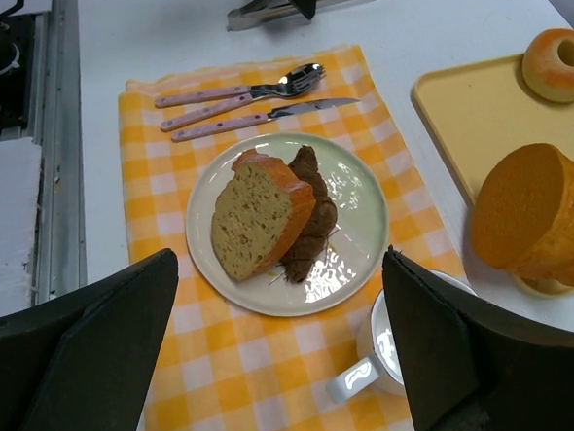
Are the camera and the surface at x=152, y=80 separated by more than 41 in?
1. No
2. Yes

1

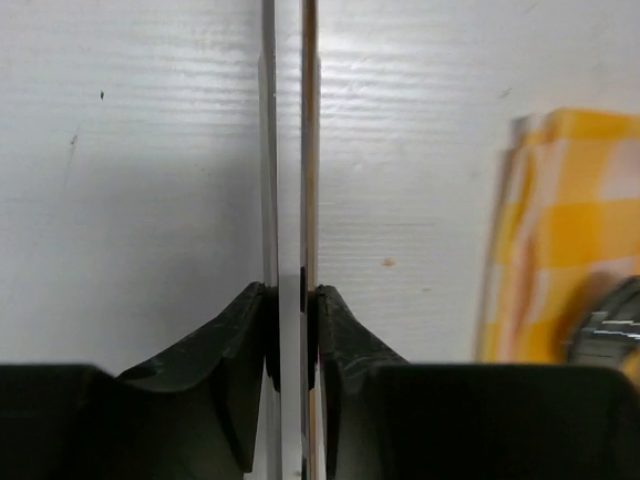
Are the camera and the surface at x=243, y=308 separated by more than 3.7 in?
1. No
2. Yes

2

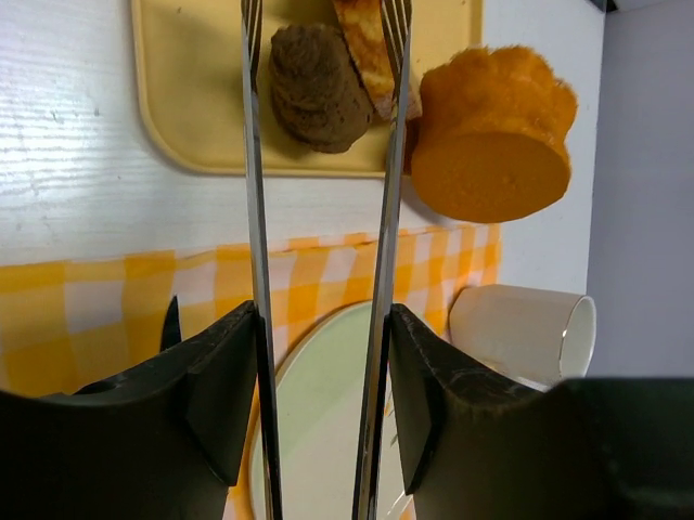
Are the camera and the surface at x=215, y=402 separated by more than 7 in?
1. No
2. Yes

1

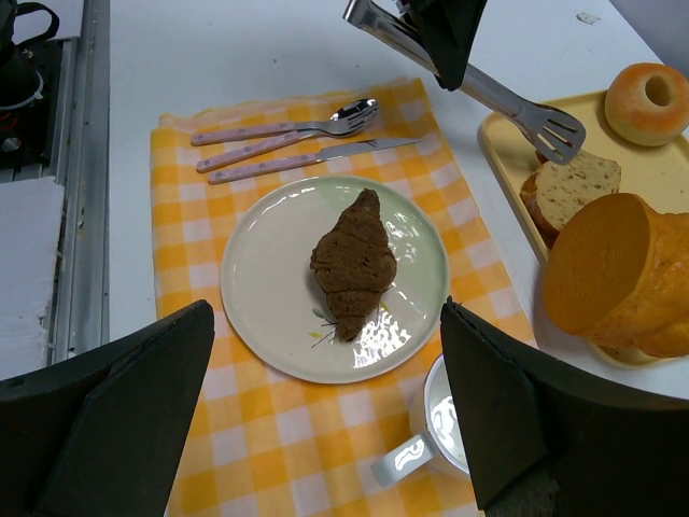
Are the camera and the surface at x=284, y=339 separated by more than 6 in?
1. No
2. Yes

2

